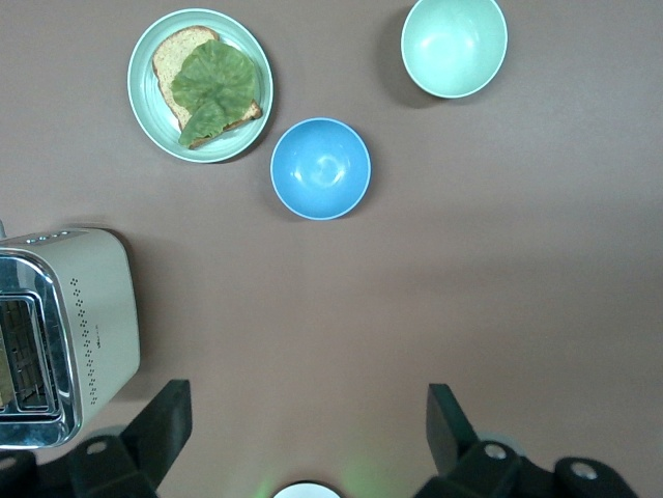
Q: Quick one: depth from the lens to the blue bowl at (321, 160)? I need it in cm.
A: 58.4 centimetres
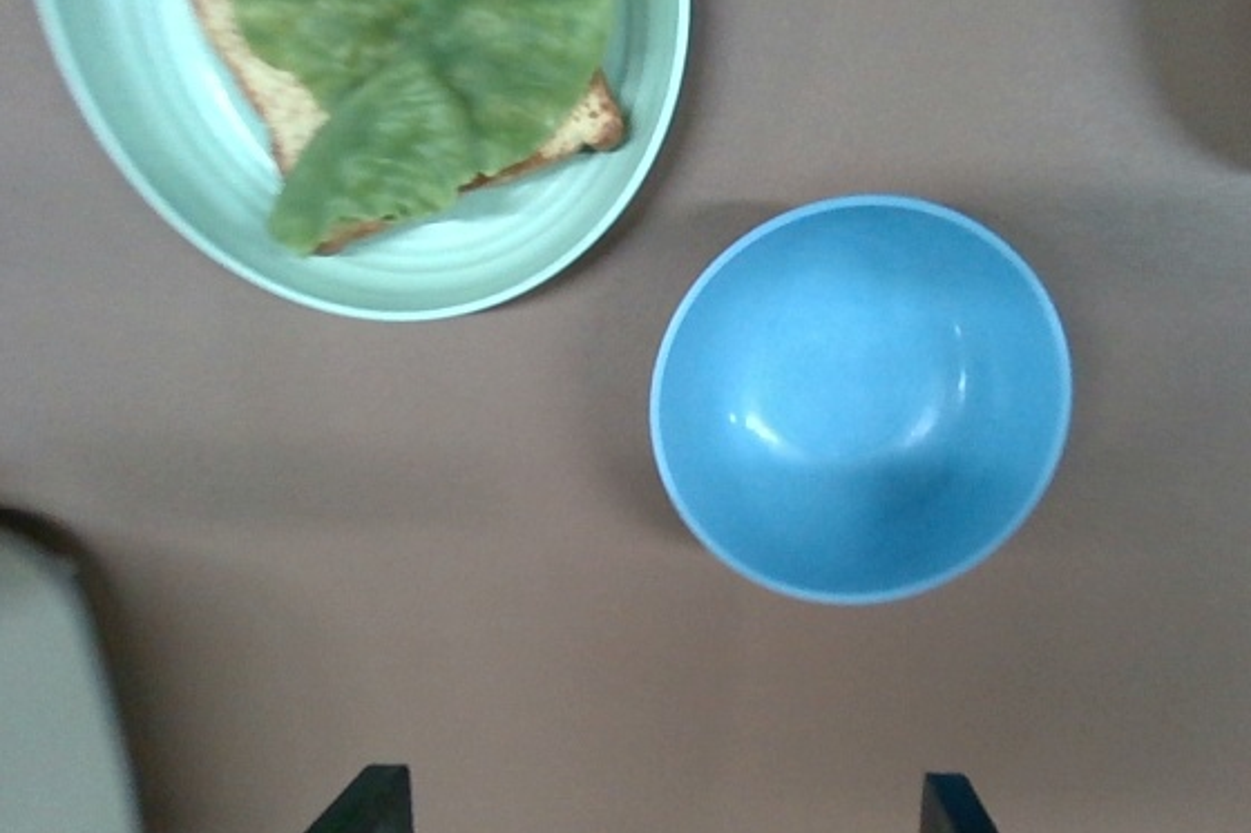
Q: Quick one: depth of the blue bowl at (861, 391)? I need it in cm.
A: 32.4 centimetres
